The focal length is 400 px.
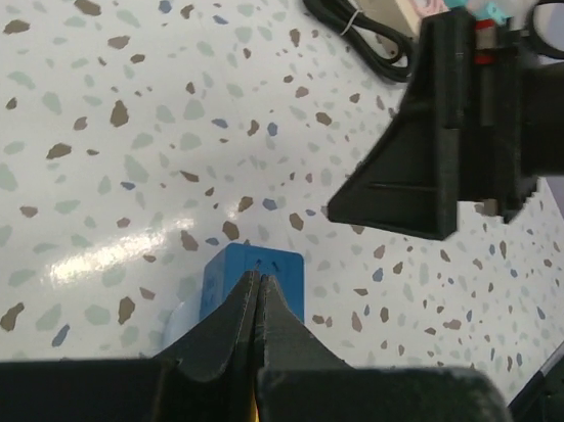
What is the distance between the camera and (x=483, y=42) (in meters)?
0.18

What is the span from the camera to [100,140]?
32.6 centimetres

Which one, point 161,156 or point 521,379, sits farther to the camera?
point 521,379

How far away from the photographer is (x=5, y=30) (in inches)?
12.26

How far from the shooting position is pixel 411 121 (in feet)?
0.65

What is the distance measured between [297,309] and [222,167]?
163 mm

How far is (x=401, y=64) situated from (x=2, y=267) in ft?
1.62

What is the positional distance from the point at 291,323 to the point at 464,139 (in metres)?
0.16

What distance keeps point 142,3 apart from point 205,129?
0.13 m

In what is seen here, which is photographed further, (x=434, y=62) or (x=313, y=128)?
(x=313, y=128)

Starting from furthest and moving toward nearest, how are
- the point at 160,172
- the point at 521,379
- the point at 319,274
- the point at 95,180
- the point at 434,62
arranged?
the point at 521,379 → the point at 319,274 → the point at 160,172 → the point at 95,180 → the point at 434,62

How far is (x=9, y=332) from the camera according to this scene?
0.27 m

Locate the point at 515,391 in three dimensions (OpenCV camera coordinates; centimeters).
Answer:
(29.4, 22.8, 49.5)

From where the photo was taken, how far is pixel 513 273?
0.55 m

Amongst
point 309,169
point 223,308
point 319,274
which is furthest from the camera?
point 309,169

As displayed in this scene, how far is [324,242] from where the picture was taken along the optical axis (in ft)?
1.34

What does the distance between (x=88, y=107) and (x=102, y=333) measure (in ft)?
0.60

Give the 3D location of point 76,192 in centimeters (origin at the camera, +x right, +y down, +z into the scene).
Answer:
(-15.9, -1.4, 30.7)

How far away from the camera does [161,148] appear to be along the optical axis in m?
0.35

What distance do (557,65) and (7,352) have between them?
362mm

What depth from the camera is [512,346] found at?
1.683 feet

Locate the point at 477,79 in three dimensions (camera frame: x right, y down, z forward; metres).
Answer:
(0.094, -0.063, 0.191)

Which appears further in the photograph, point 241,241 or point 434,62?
point 241,241
